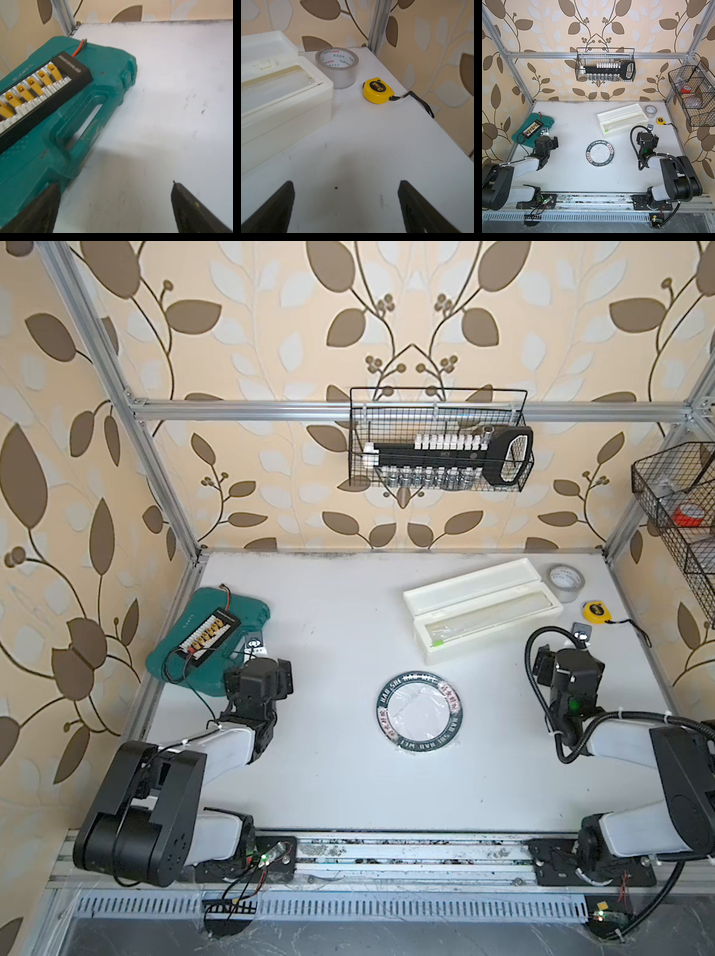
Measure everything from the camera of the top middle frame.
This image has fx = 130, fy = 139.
| the yellow tape measure located at [378, 90] depth value | 11.0 in |
| measured depth of the spot at pixel [462, 194] | 8.1 in |
| nearer to lens (the spot at pixel [378, 127] / the spot at pixel [366, 222]) | the spot at pixel [366, 222] |
| estimated depth of the spot at pixel [386, 18] | 14.0 in |
| the spot at pixel [448, 44] depth (from camera) | 10.1 in |
